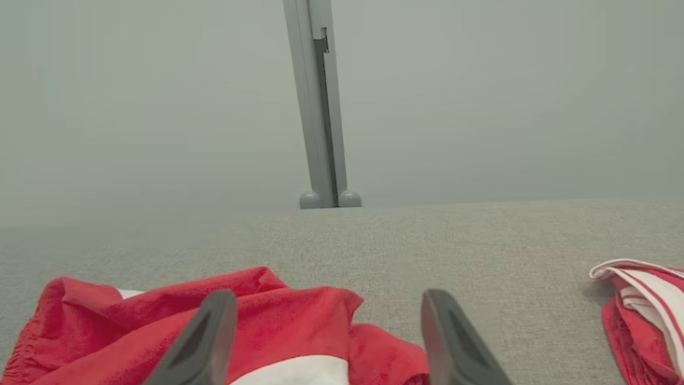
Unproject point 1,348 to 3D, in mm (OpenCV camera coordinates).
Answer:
(-257, 115, 316)

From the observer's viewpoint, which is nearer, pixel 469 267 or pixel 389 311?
pixel 389 311

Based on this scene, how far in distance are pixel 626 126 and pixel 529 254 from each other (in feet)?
1.598

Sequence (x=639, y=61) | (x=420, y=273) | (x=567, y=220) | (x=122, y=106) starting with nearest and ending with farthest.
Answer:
(x=420, y=273) < (x=567, y=220) < (x=639, y=61) < (x=122, y=106)

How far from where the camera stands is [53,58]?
79.0 centimetres

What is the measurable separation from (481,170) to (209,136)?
0.476 meters

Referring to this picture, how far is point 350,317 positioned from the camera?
0.831 ft

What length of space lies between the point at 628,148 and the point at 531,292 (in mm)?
550

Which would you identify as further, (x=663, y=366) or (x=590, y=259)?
(x=590, y=259)

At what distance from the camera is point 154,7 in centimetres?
74.2

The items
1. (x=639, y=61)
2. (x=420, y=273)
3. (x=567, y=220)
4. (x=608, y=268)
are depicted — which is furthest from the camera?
(x=639, y=61)

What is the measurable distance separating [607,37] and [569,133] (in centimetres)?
14.2

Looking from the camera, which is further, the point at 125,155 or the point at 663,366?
the point at 125,155

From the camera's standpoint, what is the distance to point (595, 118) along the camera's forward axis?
745 millimetres

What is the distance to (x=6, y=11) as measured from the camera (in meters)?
0.761

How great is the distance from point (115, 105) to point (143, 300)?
68.2 cm

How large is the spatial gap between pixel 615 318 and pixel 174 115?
2.412 ft

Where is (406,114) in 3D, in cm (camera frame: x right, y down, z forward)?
(10.2, -12.4, 77.3)

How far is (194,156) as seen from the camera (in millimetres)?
846

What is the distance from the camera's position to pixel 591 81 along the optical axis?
2.367 ft

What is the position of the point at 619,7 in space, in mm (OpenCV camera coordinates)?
(377, -250, 677)

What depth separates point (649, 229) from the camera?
0.410 meters

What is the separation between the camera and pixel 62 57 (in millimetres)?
787
